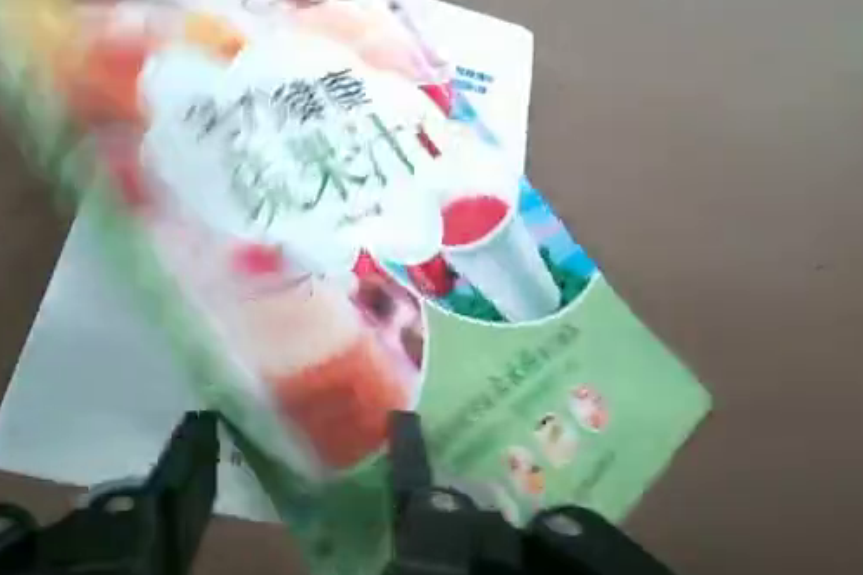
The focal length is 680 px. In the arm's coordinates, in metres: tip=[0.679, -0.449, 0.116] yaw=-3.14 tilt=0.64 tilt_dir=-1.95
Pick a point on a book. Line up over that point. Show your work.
Book: pixel (338, 409)
Where the gripper would land: (273, 467)
Gap right in the image ≈ 0.020 m
Gap up in the image ≈ 0.018 m
Image right, in the arm's axes = (cos(yaw), sin(yaw)) = (cos(-3.14), sin(-3.14)) = (-1.000, -0.002)
Image up, in the arm's axes = (-sin(yaw), cos(yaw)) = (0.002, -1.000)
Move = gap right · image right + gap up · image up = 0.020 · (-1.000, -0.002) + 0.018 · (0.002, -1.000) = (-0.020, -0.018) m
Goal = tip + move = (0.679, -0.449) + (-0.020, -0.018) = (0.659, -0.467) m
Distance to move = √((-0.020)² + (-0.018)²) = 0.027 m
Already lined up (within 0.02 m)? 0.027 ≥ 0.02, so no
